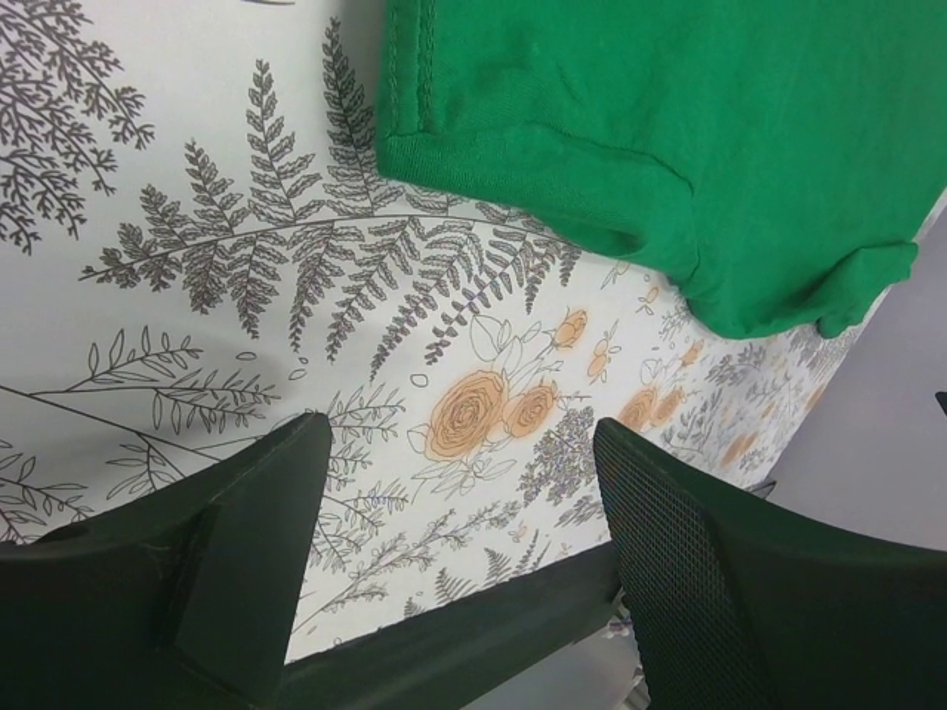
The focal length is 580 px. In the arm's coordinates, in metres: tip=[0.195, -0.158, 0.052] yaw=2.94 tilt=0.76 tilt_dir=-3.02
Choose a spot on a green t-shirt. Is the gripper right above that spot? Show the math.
Green t-shirt: at (747, 148)
Spot straight below the gripper: (369, 360)
Gap right in the image ≈ 0.168 m
Gap up in the image ≈ 0.032 m
Image right, in the arm's axes = (cos(yaw), sin(yaw)) = (cos(2.94), sin(2.94)) = (-0.980, 0.200)
Image up, in the arm's axes = (-sin(yaw), cos(yaw)) = (-0.200, -0.980)
Move = gap right · image right + gap up · image up = 0.168 · (-0.980, 0.200) + 0.032 · (-0.200, -0.980) = (-0.171, 0.002) m
Target = tip + move = (0.195, -0.158) + (-0.171, 0.002) = (0.024, -0.156) m
Distance to move = √((-0.171)² + 0.002²) = 0.171 m
Lined up (within 0.02 m)? 0.171 ≥ 0.02, so no
